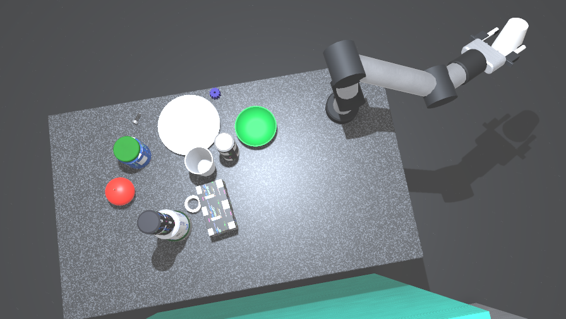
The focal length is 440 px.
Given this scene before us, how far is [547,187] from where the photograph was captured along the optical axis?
7.034 feet

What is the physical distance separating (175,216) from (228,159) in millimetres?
238

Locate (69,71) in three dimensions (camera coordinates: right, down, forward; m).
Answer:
(-1.097, -0.454, 2.282)

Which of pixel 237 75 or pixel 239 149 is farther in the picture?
pixel 237 75

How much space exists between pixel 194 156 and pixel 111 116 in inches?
11.91

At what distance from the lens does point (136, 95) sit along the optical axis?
2253mm

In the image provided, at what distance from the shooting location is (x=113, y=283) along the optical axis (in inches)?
48.25

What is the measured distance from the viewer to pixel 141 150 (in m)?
1.204

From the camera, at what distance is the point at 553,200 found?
6.996 ft

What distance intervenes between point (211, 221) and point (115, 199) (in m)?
0.271

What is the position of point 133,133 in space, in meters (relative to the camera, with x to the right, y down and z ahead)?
(-0.440, -0.077, 1.306)

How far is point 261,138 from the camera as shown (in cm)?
129.4

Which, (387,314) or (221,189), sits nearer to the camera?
(387,314)

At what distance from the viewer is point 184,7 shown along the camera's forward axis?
2.343 meters

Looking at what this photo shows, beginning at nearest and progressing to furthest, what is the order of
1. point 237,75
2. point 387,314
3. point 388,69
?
point 388,69 < point 387,314 < point 237,75

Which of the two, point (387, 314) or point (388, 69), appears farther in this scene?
point (387, 314)

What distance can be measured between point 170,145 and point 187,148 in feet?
0.169

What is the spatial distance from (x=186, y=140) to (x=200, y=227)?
0.836ft

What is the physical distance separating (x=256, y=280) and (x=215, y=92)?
0.553 metres

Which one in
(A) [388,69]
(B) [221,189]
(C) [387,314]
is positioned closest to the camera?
(A) [388,69]

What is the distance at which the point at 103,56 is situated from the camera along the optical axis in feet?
7.530

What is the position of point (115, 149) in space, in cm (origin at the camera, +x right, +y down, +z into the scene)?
(-44.7, -2.6, 118.7)

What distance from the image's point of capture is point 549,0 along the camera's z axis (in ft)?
7.638
